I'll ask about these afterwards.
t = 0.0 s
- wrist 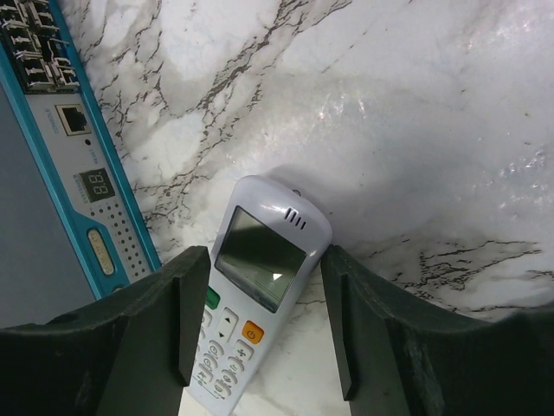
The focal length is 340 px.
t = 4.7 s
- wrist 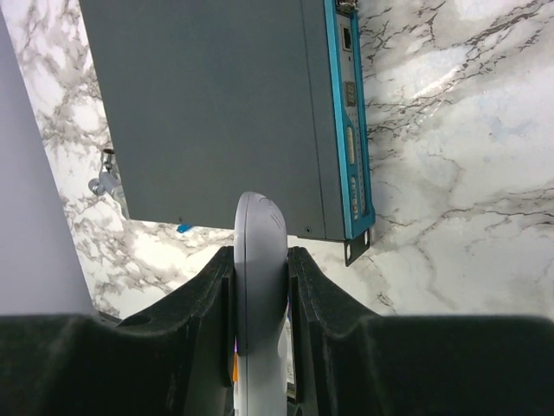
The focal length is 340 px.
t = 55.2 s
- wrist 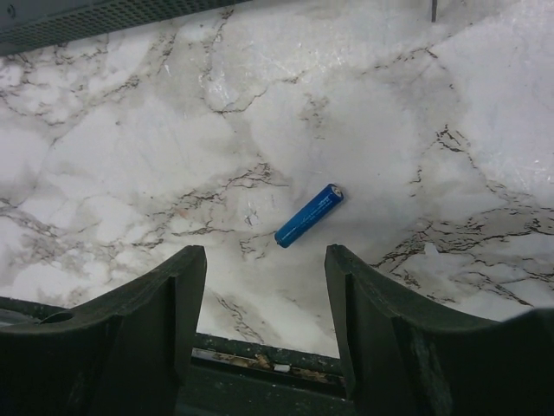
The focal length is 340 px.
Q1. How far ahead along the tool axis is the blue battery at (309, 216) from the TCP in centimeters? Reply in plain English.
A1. Measured along the approach axis, the fingertips are short of the blue battery at (309, 216) by 2.5 centimeters.

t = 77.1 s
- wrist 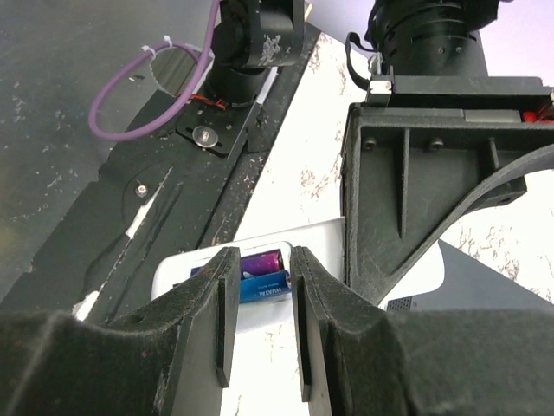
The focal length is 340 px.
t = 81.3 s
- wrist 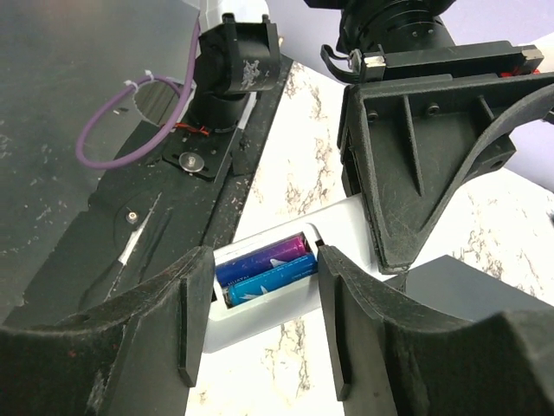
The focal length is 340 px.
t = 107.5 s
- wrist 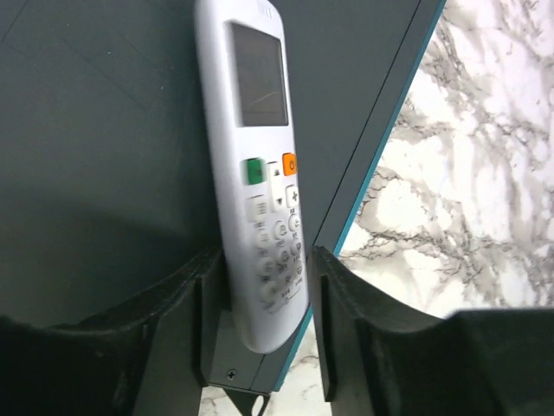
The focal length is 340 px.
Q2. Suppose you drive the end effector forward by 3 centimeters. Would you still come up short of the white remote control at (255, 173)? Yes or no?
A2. no

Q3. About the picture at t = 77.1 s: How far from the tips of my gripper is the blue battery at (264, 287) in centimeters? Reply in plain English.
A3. Measured at the fingertips, my distance to the blue battery at (264, 287) is 1.5 centimeters.

